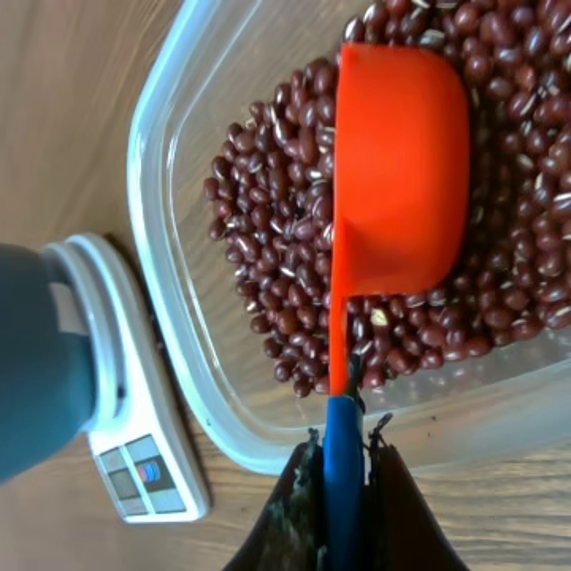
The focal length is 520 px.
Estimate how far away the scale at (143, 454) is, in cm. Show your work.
True span ≈ 21.2 cm
Edge pixels: (72, 237), (166, 521)
Apparent span = √((166 - 72)² + (521 - 237)²) = 299 px
Distance = focal length · true span / apparent span = 520 · 21.2 / 299 = 36.9 cm
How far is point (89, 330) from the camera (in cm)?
32.9
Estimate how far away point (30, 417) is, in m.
0.301
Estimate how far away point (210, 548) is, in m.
0.348
